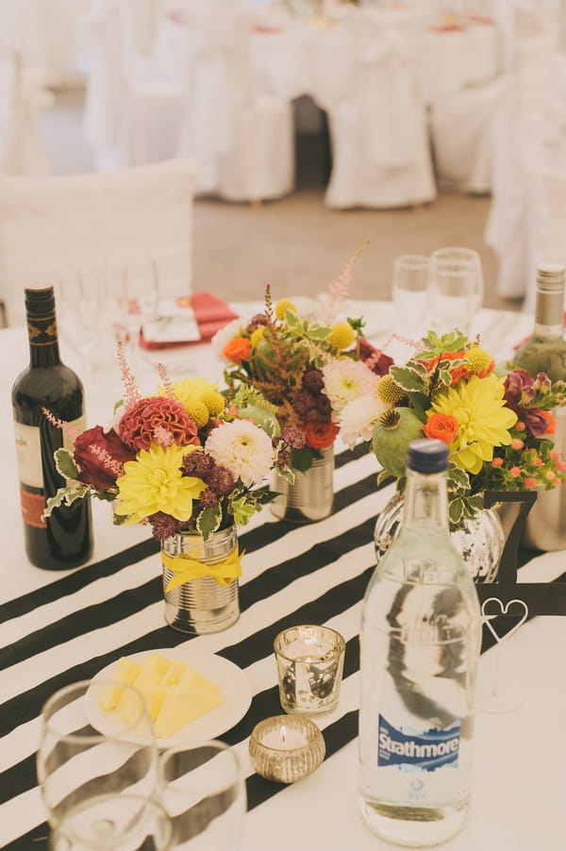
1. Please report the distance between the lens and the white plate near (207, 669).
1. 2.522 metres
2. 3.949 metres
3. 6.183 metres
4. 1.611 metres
4
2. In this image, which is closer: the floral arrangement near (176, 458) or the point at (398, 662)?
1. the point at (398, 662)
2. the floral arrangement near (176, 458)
1
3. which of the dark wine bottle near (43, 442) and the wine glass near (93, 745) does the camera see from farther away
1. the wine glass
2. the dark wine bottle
2
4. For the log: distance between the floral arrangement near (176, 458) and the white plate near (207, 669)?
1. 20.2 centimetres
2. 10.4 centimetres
1
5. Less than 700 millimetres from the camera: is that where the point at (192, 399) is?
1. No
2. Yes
1
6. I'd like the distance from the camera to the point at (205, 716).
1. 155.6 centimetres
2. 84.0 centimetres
1
